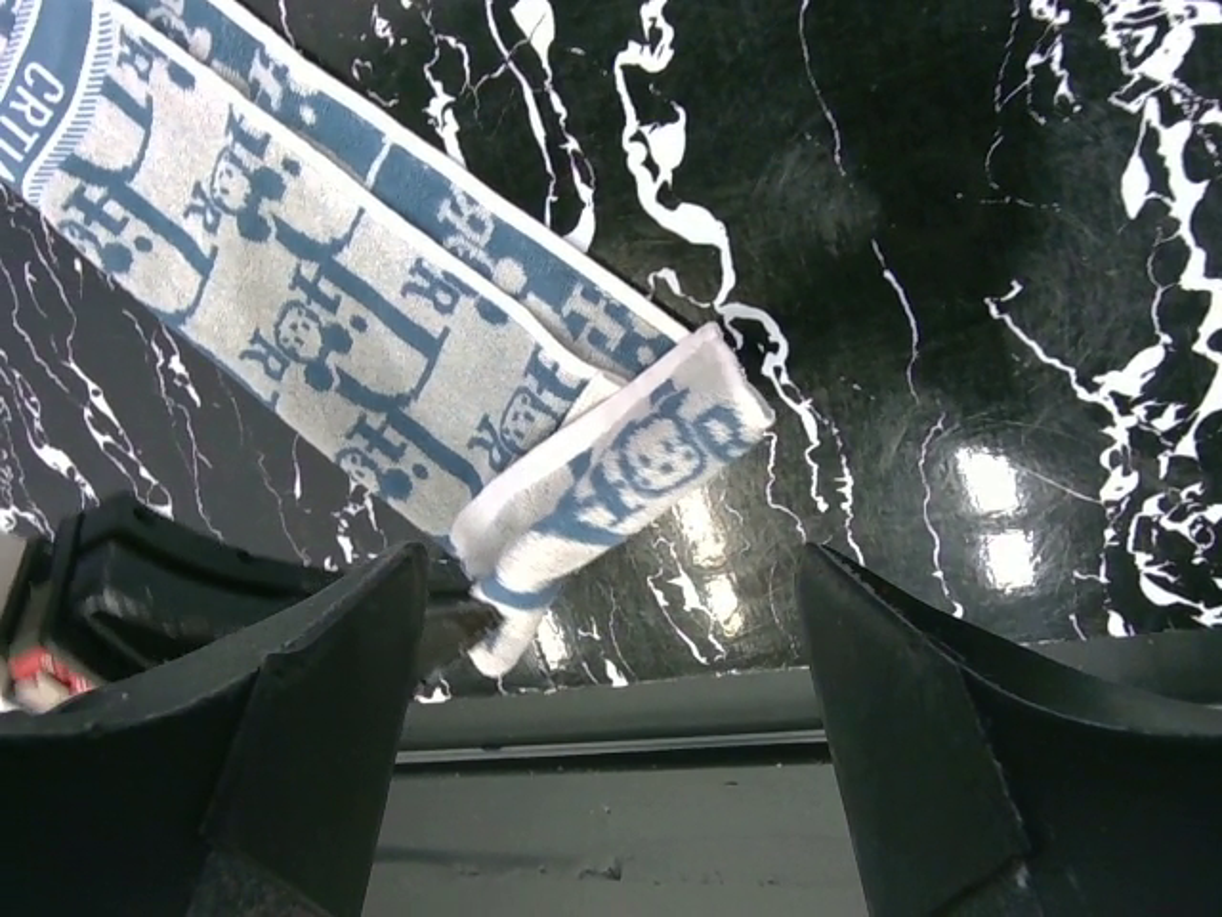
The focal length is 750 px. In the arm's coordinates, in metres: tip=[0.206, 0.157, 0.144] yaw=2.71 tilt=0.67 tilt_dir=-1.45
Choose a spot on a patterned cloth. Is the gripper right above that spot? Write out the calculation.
Patterned cloth: at (346, 272)
Where the gripper would land: (747, 425)
Offset right in the picture ≈ -0.167 m
Offset up in the picture ≈ 0.047 m
Picture right, in the arm's axes = (cos(yaw), sin(yaw)) = (cos(2.71), sin(2.71)) = (-0.908, 0.418)
Picture up, in the arm's axes = (-sin(yaw), cos(yaw)) = (-0.418, -0.908)
Move = offset right · picture right + offset up · picture up = -0.167 · (-0.908, 0.418) + 0.047 · (-0.418, -0.908) = (0.132, -0.112) m
Goal = tip + move = (0.206, 0.157) + (0.132, -0.112) = (0.338, 0.045) m
Distance to move = √(0.132² + (-0.112)²) = 0.173 m
Lined up (within 0.02 m)? 0.173 ≥ 0.02, so no
